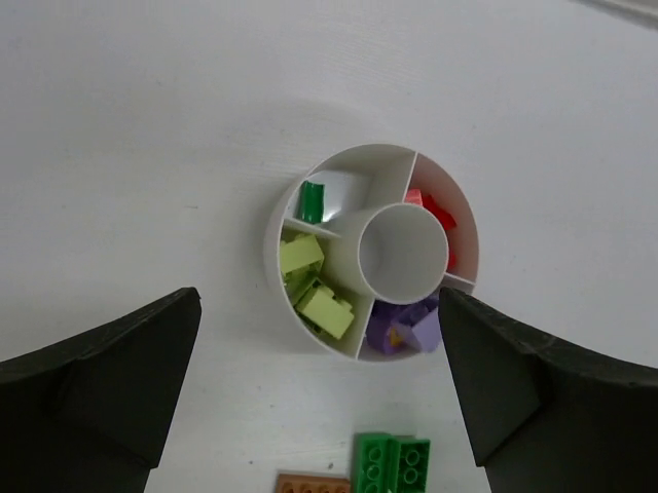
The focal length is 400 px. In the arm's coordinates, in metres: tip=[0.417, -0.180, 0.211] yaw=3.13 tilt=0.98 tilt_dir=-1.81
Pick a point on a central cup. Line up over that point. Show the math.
Central cup: pixel (403, 252)
Where the gripper would land: (251, 283)
Offset right in the picture ≈ 0.095 m
Offset up in the picture ≈ 0.022 m
Picture right, in the arm's axes = (cos(yaw), sin(yaw)) = (cos(3.13), sin(3.13)) = (-1.000, 0.012)
Picture up, in the arm's axes = (-sin(yaw), cos(yaw)) = (-0.012, -1.000)
Move = offset right × picture right + offset up × picture up = 0.095 × (-1.000, 0.012) + 0.022 × (-0.012, -1.000) = (-0.095, -0.021) m
Target = tip + move = (0.417, -0.180) + (-0.095, -0.021) = (0.322, -0.201) m
Length of the move = √((-0.095)² + (-0.021)²) = 0.097 m
Lined up already (within 0.02 m)? 0.097 ≥ 0.02, so no
